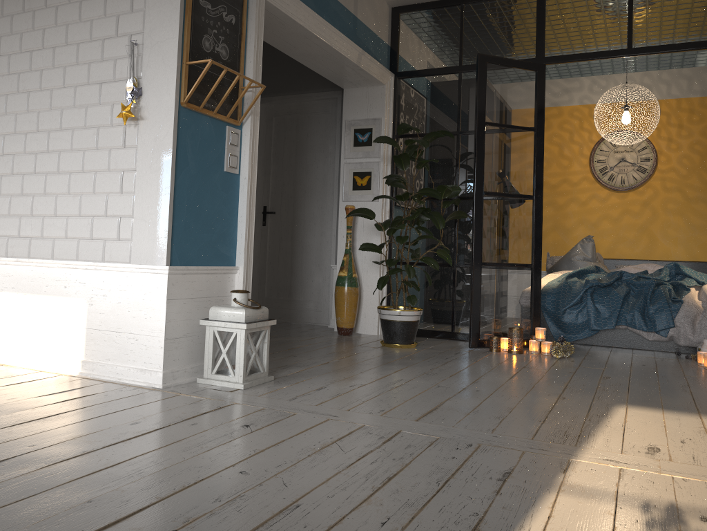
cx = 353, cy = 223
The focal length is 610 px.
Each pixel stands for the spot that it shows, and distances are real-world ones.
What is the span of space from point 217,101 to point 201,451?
195 centimetres

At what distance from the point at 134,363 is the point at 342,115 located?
10.6 ft

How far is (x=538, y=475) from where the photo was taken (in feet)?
6.41

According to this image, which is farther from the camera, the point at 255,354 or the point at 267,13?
the point at 267,13

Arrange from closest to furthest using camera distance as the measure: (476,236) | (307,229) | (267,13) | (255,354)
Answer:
(255,354) → (267,13) → (476,236) → (307,229)

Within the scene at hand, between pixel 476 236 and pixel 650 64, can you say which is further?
pixel 650 64

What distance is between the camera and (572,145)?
293 inches

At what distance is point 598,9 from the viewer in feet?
16.1

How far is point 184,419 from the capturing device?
8.01ft

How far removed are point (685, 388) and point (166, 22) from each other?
347cm

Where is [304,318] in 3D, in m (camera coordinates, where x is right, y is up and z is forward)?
(-0.49, -0.94, 6.09)

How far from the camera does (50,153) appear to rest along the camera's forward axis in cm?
341

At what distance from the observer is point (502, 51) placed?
17.1 ft

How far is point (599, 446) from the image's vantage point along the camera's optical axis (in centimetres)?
229

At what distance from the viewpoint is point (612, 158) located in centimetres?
721

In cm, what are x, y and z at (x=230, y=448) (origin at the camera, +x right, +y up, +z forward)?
(-42, -77, 210)

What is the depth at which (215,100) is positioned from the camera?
334cm

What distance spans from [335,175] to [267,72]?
53.3 inches

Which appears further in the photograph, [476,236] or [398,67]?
[398,67]

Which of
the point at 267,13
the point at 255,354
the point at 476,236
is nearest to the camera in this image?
the point at 255,354

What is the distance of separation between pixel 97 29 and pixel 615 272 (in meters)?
4.48

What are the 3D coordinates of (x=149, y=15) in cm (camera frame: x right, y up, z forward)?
(-106, 107, 316)

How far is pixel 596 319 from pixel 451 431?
10.2 ft
